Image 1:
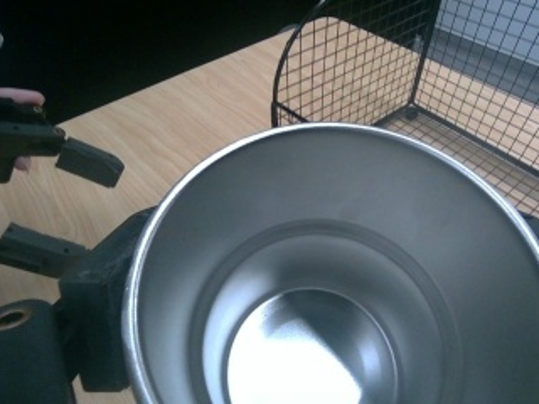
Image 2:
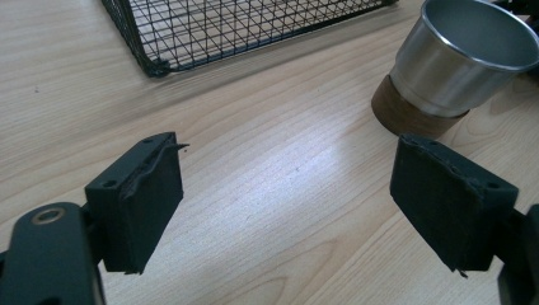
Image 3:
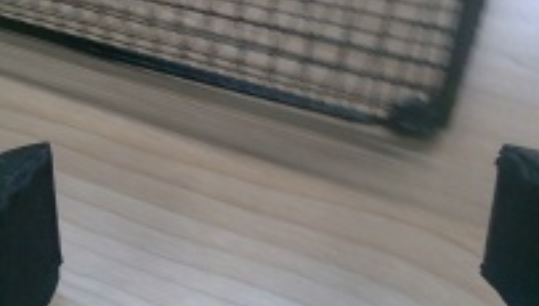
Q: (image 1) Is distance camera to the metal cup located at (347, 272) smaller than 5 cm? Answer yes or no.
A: No.
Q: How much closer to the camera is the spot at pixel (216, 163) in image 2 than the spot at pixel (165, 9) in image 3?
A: 9.1 cm.
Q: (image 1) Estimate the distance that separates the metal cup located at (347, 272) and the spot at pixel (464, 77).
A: 48.8 cm.
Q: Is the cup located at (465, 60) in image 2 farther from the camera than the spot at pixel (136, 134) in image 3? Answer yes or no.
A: No.
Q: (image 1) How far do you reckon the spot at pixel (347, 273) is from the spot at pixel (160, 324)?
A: 5.1 cm.
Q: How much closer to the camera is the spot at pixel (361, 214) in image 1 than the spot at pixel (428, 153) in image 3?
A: 13.4 cm.
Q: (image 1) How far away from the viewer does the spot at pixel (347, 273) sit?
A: 9.9 cm.
